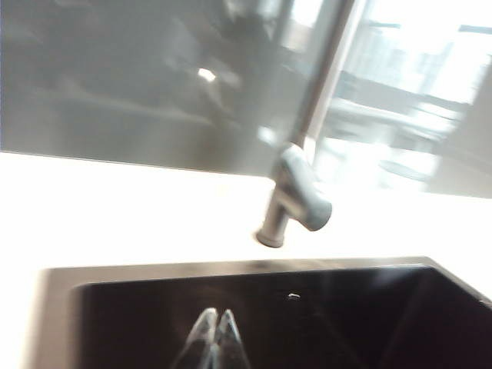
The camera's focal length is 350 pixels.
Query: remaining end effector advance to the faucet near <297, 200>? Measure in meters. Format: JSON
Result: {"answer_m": 0.241}
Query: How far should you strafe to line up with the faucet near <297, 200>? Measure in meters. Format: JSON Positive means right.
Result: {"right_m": 0.054}
